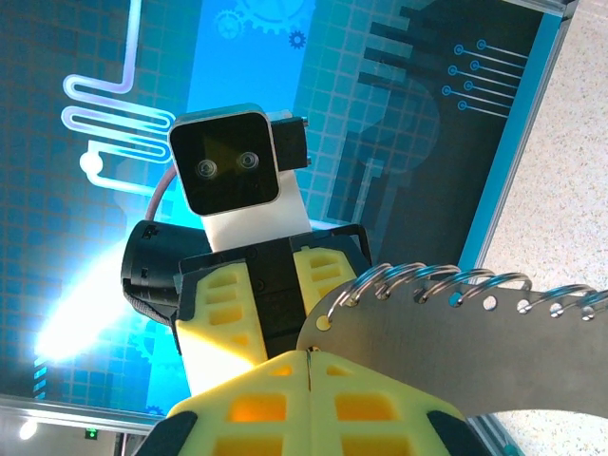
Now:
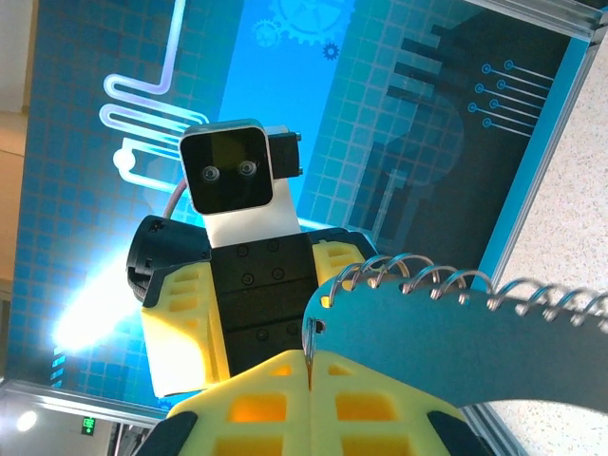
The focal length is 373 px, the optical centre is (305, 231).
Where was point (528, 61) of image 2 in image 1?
[501, 39]
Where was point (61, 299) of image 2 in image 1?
[37, 310]
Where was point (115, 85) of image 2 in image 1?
[75, 86]
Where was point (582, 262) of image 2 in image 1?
[561, 244]
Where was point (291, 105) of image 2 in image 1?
[259, 98]
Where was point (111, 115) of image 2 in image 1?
[74, 117]
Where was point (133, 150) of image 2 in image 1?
[100, 153]
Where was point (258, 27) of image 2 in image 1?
[220, 17]
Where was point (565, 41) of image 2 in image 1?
[538, 17]
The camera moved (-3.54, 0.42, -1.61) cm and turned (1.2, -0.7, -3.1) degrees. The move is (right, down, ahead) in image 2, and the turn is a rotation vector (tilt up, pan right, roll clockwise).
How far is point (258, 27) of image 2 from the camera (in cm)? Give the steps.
Match in image 1: (220, 17)
Lens distortion: small
Without the rotation = (220, 17) rotated by (-1.2, 0.7, 3.1) degrees = (237, 24)
Shift in x = 237 - 258 = -21 px
Pixels from centre = 237 - 305 = -68 px
Depth = (focal length · move right - pixels from centre · move ahead) / shift = (373 · (-3.54) - (-68) · (-1.61)) / (-21) = (-1320.42 - 109.48) / (-21) = -1429.9 / (-21) = 68.1 cm
